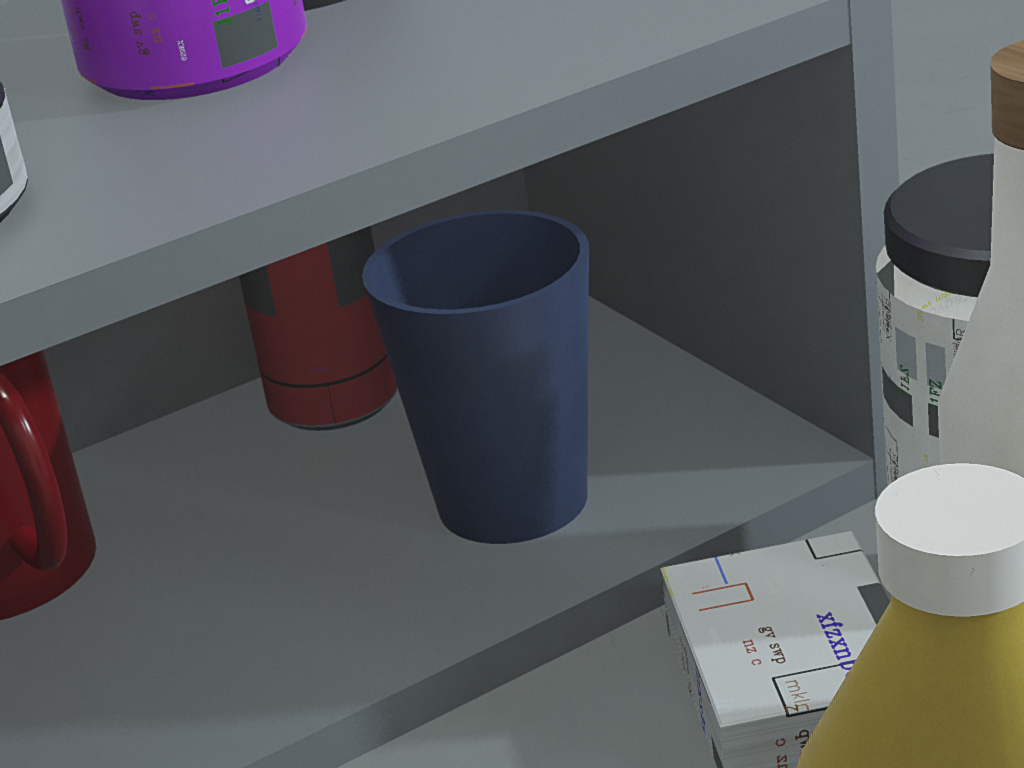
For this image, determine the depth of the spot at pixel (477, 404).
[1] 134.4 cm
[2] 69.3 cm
2

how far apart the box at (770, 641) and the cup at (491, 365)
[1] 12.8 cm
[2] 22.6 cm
1

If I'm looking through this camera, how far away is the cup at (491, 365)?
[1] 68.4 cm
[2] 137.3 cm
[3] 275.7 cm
1

